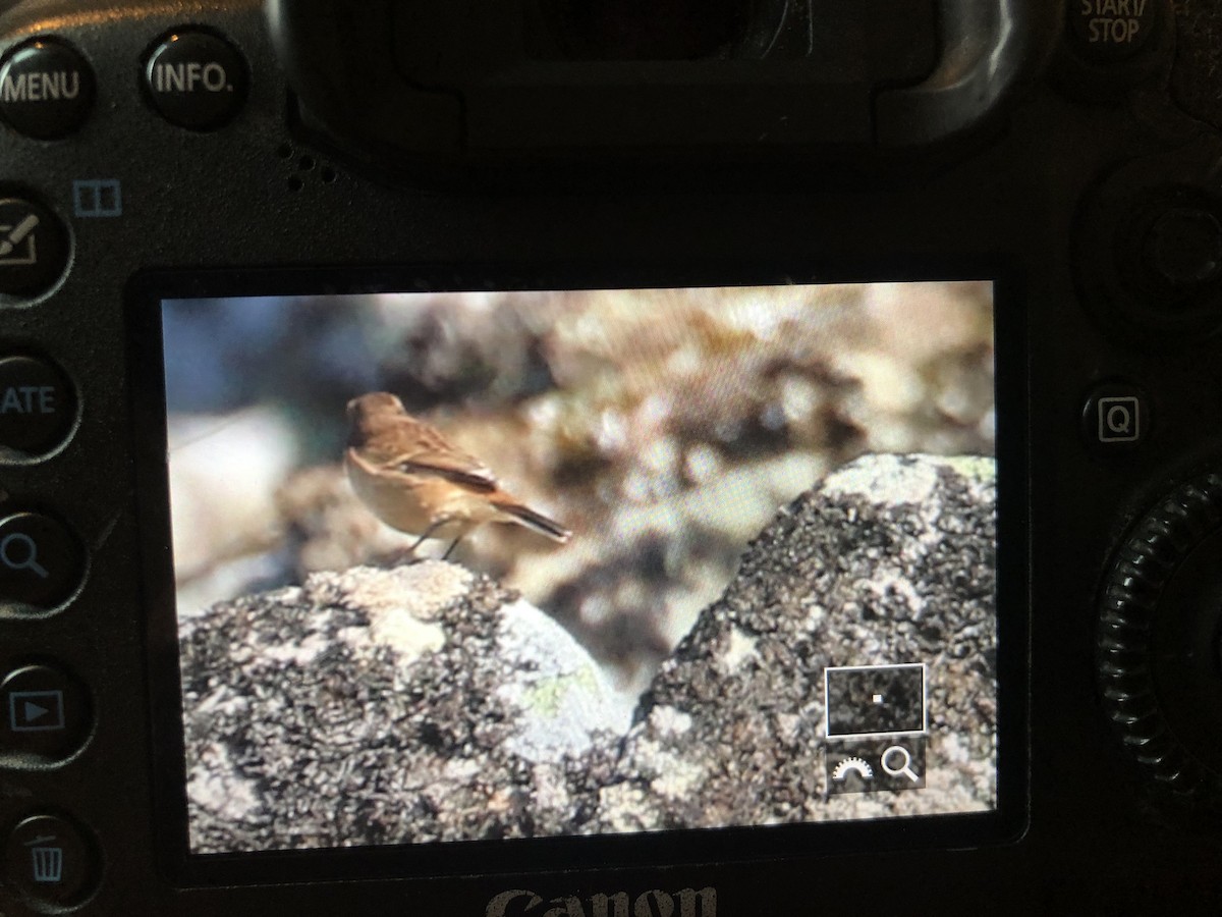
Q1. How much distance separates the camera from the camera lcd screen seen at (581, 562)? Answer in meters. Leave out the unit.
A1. 0.135

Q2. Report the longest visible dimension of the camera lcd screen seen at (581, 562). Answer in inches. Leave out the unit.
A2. 2.6

